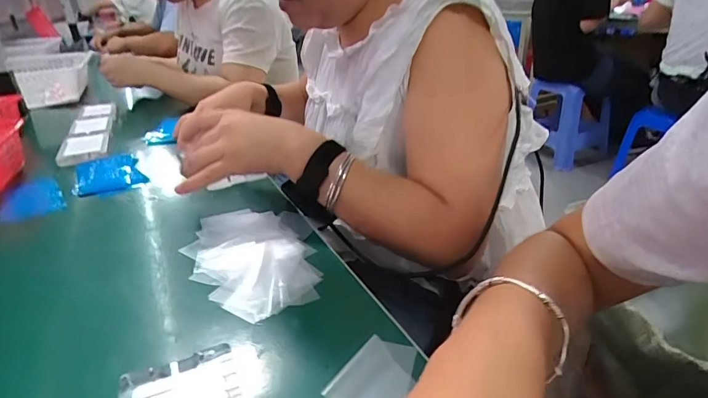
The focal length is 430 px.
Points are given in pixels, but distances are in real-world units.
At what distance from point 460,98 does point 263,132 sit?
301 millimetres

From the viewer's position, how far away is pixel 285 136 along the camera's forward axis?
45.0cm

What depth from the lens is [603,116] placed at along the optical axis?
6.953 feet

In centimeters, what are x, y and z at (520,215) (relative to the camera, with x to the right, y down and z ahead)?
(23.3, 2.4, 60.2)

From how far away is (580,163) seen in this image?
2150 millimetres

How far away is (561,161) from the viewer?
2068 mm

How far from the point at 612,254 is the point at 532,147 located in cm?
29.9

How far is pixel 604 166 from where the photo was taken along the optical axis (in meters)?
2.212

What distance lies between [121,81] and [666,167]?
3.173 feet

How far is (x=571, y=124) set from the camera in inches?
81.22

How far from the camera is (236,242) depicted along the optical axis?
420 mm

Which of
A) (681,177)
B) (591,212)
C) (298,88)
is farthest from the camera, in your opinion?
(298,88)

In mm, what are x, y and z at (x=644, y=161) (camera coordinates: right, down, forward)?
(182, -24, 271)

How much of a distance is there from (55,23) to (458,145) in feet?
7.351

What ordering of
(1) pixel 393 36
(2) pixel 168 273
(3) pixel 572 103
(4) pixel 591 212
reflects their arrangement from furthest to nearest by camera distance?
(3) pixel 572 103
(1) pixel 393 36
(2) pixel 168 273
(4) pixel 591 212

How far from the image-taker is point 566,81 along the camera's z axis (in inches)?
84.23

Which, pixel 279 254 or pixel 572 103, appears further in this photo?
pixel 572 103

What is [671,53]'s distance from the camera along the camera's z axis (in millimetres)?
1503

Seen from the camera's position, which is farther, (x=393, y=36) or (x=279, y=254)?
(x=393, y=36)

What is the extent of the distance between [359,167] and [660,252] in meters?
0.262

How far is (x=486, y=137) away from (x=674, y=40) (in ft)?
4.120

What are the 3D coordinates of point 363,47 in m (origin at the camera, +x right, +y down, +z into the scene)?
(0.012, -0.182, 0.520)

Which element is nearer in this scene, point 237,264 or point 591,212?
point 591,212
